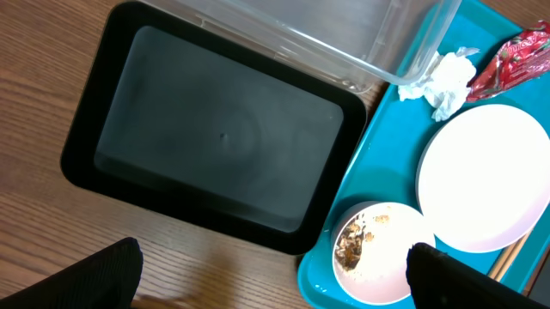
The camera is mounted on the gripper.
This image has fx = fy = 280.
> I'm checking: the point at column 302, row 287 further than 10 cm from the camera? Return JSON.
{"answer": true}
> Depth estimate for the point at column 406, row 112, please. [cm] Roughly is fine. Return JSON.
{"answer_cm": 34}
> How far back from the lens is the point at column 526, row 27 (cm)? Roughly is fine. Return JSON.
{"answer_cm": 35}
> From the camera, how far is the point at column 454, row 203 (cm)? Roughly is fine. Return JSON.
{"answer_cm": 36}
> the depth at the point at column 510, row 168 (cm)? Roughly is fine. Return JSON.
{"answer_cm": 36}
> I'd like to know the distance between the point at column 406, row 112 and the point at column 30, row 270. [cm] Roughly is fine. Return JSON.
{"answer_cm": 47}
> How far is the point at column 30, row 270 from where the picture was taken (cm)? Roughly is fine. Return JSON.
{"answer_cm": 31}
